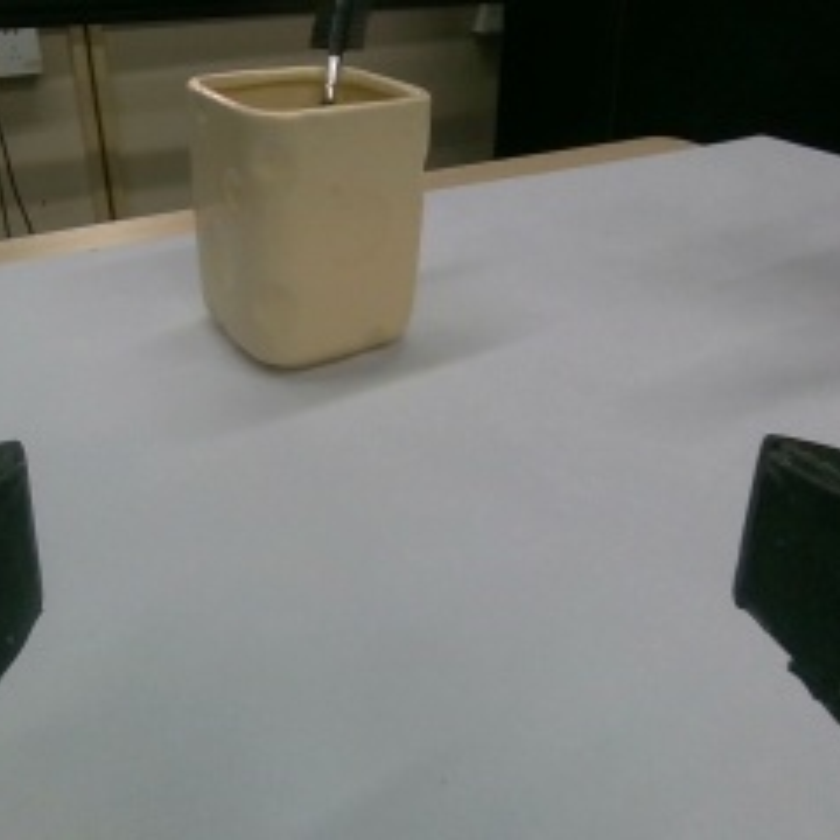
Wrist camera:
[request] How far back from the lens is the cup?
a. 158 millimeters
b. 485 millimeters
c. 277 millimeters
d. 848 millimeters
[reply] c.
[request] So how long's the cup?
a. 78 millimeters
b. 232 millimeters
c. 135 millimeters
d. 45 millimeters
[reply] c.
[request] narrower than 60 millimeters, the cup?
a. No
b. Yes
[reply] a.
